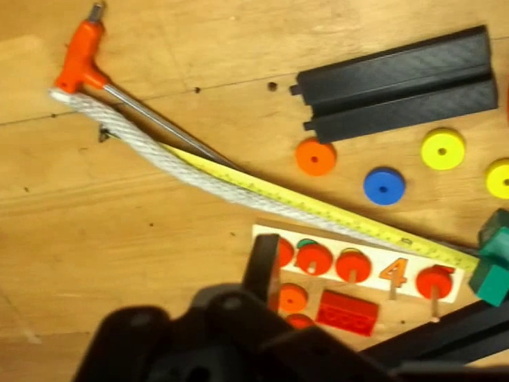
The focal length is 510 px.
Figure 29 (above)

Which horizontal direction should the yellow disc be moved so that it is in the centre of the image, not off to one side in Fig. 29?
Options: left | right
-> left
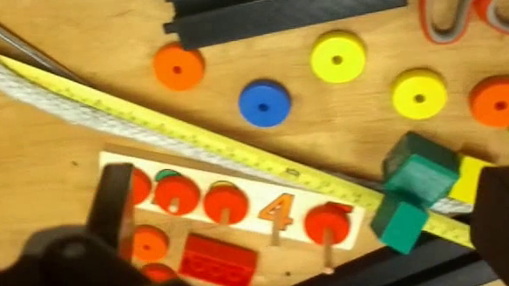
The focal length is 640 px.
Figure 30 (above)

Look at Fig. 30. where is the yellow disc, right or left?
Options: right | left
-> right
